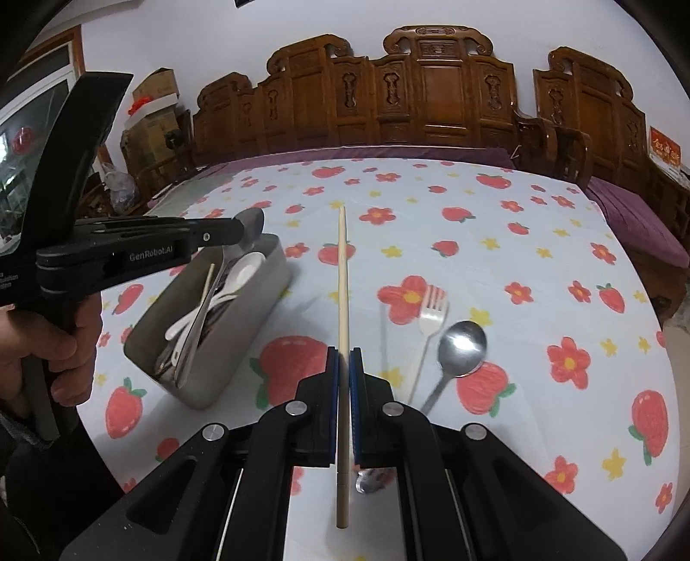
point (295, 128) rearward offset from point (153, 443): 1102 millimeters
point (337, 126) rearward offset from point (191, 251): 1064 millimeters
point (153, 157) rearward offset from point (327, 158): 313 millimeters
